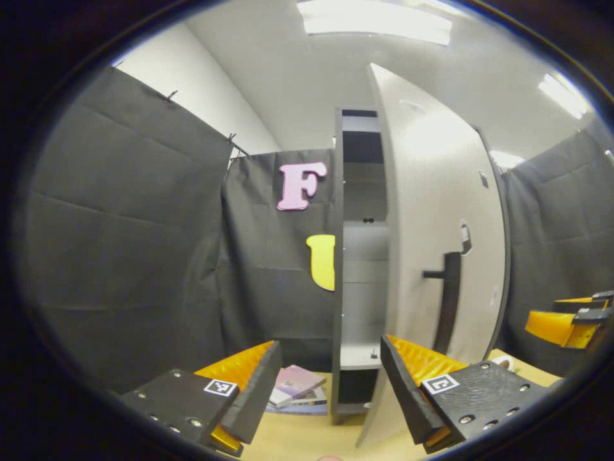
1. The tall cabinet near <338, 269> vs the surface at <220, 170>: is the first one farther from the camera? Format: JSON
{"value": false}
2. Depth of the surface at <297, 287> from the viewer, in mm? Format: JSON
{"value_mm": 963}
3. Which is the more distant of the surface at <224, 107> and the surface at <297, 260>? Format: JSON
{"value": "surface at <224, 107>"}
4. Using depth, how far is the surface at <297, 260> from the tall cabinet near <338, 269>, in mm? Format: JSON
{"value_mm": 668}
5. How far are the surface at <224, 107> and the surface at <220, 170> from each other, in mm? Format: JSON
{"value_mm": 1171}
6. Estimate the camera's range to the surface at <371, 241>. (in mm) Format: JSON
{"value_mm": 631}
